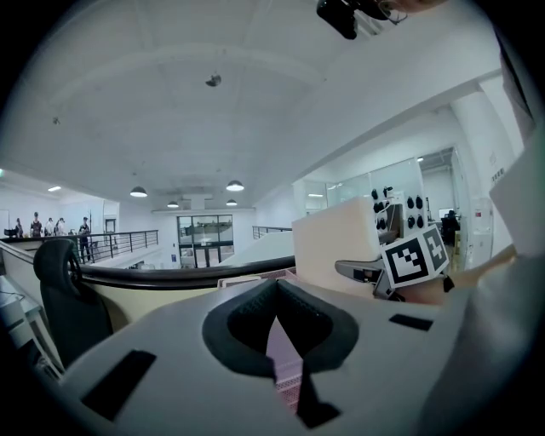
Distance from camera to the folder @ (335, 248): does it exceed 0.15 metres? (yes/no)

yes

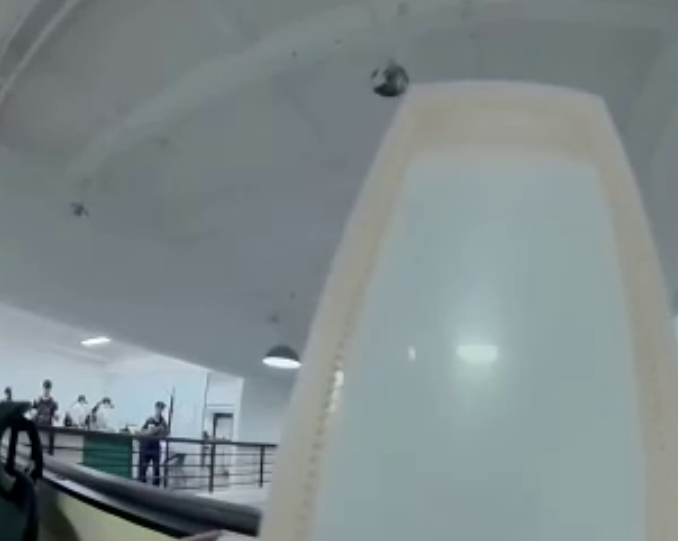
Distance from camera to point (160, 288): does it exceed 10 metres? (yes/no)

no

